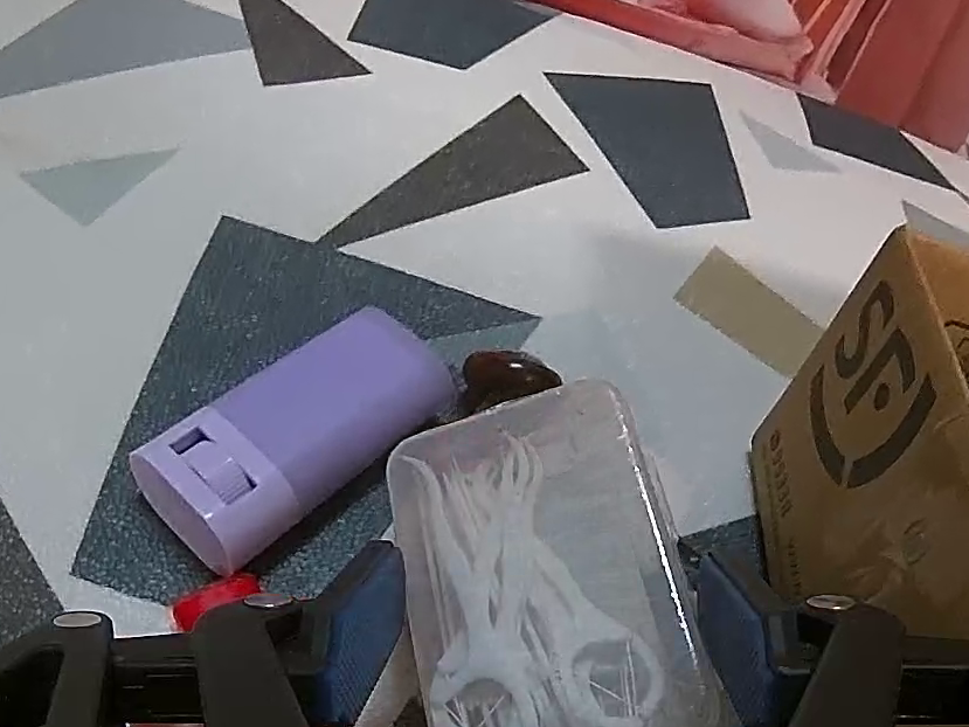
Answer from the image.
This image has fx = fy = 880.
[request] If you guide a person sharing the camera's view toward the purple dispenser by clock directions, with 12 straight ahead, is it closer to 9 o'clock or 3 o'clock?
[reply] 9 o'clock
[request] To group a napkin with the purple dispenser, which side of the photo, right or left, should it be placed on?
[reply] left
